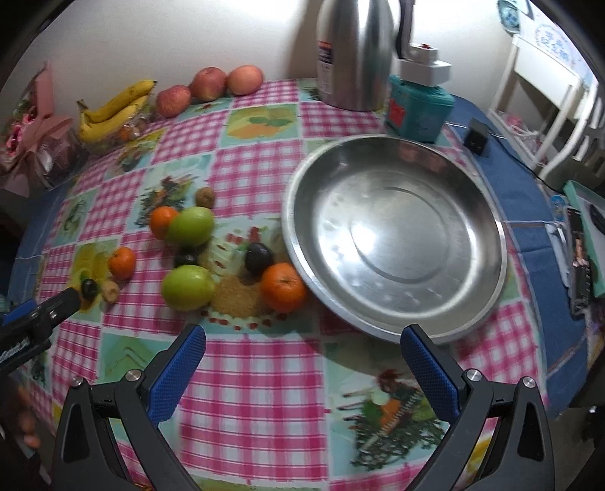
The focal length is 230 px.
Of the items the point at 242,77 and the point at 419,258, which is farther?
the point at 242,77

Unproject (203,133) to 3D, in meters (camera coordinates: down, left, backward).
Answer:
(-0.205, 0.158, -0.311)

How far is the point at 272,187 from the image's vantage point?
0.252m

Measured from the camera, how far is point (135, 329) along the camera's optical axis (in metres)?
0.188

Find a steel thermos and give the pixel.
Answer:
(356, 49)

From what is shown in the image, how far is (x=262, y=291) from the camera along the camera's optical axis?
6.99 inches

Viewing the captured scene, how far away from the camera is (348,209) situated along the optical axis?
0.233 meters

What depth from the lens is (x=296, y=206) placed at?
20.6 centimetres

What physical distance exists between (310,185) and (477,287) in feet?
0.651

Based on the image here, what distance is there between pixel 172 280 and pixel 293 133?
250 mm

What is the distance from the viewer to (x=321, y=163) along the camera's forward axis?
230 mm

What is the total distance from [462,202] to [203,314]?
30.6 centimetres

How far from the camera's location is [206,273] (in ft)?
0.595

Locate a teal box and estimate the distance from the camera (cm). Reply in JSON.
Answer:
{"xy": [418, 108], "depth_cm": 22.6}

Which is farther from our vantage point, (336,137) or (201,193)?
(336,137)

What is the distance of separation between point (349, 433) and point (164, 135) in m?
0.496

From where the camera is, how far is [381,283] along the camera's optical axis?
19.9 cm

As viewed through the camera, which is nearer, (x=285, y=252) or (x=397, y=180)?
(x=285, y=252)

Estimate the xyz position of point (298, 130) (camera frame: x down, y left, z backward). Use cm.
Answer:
(-18.5, 0.4, -29.5)

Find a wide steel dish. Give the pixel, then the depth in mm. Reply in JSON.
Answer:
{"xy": [393, 234], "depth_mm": 220}
